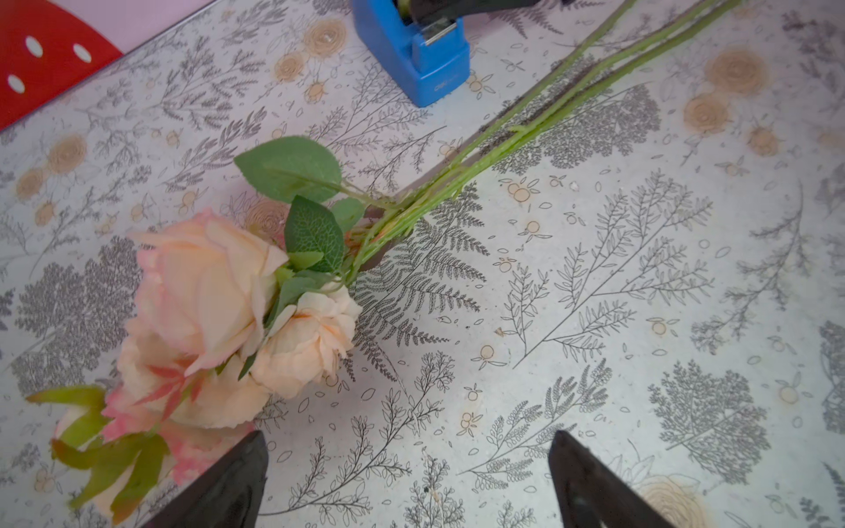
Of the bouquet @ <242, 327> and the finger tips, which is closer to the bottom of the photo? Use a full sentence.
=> The finger tips are nearer the bottom of the photo than the bouquet @ <242, 327>.
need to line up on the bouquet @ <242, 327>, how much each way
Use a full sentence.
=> To face the bouquet @ <242, 327> head-on, the hand should translate 0.07 m left and 0.01 m up.
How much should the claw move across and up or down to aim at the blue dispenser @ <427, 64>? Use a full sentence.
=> For a straight-on approach to the blue dispenser @ <427, 64>, shift the end effector 0.01 m right and 0.12 m up.
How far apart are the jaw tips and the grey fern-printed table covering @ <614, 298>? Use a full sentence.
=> The grey fern-printed table covering @ <614, 298> lies roughly 0.16 m from the fingertips.
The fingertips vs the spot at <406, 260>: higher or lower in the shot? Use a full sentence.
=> In the shot, the fingertips appear lower than the spot at <406, 260>.
